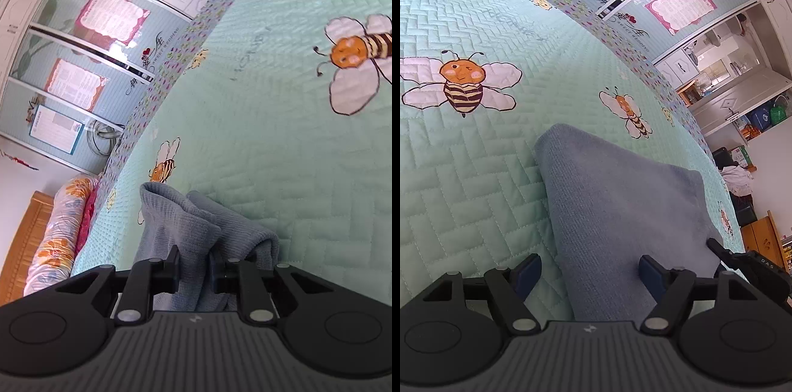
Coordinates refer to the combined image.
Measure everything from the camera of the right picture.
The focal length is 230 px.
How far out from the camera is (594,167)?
0.182 metres

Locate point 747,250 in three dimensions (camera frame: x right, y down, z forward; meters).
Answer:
(1.088, 0.377, 1.301)

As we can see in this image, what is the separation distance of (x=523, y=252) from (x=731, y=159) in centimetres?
213.5

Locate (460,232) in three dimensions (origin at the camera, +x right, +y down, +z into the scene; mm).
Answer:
(-82, 21, 117)

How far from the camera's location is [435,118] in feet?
0.433

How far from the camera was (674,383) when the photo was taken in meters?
0.035

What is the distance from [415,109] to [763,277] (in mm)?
398

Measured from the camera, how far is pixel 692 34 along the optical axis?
1693 millimetres

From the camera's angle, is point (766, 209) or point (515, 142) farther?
point (766, 209)

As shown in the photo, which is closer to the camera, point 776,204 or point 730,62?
point 776,204

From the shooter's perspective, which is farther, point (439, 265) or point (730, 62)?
point (730, 62)

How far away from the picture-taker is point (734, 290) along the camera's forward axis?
77 millimetres

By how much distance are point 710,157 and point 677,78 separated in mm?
1488

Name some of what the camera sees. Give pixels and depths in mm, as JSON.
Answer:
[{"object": "quilt", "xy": [442, 187], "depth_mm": 119}, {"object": "cloth", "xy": [618, 211], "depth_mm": 173}, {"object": "doorway", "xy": [741, 90], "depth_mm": 2383}]

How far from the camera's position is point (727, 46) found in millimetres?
2213

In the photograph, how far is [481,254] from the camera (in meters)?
0.121

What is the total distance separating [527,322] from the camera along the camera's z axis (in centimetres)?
5.9

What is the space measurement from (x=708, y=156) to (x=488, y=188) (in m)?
1.207
